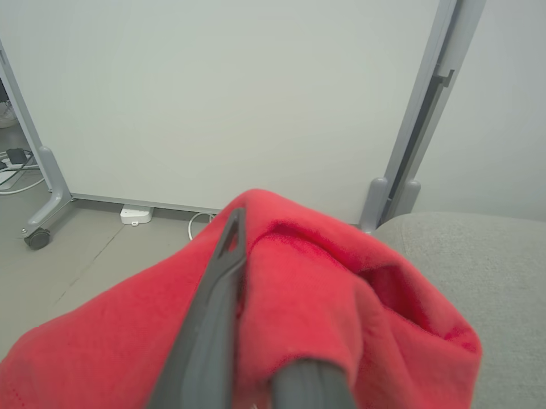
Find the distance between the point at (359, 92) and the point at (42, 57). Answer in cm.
Roughly 74.7 cm in a straight line.
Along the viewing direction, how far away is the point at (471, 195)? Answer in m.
The point at (471, 195) sits about 0.717 m away.
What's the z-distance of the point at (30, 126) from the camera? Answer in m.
Roughly 0.727 m from the viewpoint.
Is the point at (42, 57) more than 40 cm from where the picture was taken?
Yep
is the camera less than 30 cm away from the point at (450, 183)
Nope
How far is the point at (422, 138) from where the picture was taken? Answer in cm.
Somewhere near 64.6 cm.
